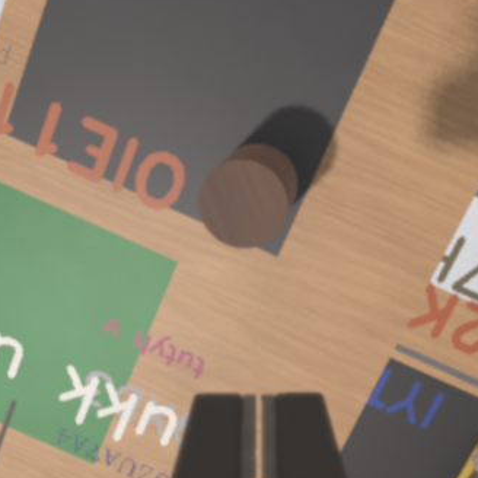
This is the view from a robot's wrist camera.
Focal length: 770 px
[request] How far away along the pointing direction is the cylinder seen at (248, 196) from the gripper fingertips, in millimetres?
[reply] 78 mm from the fingertips.
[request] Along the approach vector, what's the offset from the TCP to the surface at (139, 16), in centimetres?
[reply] The surface at (139, 16) is 11.7 cm ahead.
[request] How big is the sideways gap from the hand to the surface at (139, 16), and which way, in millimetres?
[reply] That's 31 mm left.
